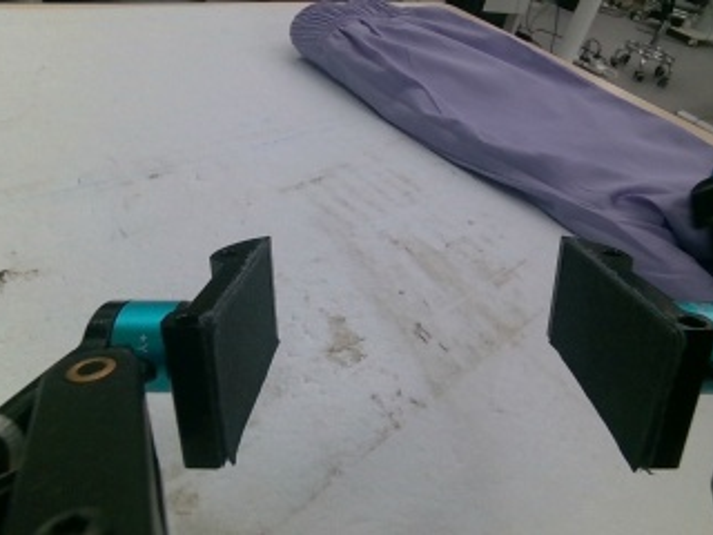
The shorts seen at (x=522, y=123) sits 0.316 meters from the camera.
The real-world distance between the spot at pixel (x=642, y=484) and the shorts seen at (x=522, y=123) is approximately 0.234 meters.
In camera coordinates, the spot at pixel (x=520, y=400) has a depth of 0.168 meters.
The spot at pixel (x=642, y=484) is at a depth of 0.152 meters.
